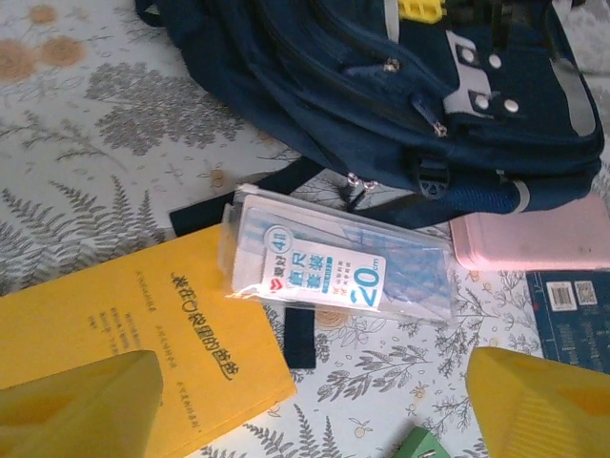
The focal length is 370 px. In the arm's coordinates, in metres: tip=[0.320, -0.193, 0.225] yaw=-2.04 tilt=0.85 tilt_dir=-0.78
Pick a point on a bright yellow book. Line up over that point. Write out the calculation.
Bright yellow book: at (144, 329)
Going straight down, the gripper lands at: (226, 363)
Error right in the image ≈ -0.058 m
Error up in the image ≈ 0.021 m
Image right, in the arm's axes = (cos(yaw), sin(yaw)) = (cos(-2.04), sin(-2.04)) = (-0.452, -0.892)
Image up, in the arm's axes = (-sin(yaw), cos(yaw)) = (0.892, -0.452)
Move = error right × image right + error up × image up = -0.058 × (-0.452, -0.892) + 0.021 × (0.892, -0.452) = (0.045, 0.042) m
Goal = tip + move = (0.320, -0.193) + (0.045, 0.042) = (0.365, -0.151) m
Length of the move = √(0.045² + 0.042²) = 0.062 m
Lined up already (within 0.02 m)? 0.062 ≥ 0.02, so no
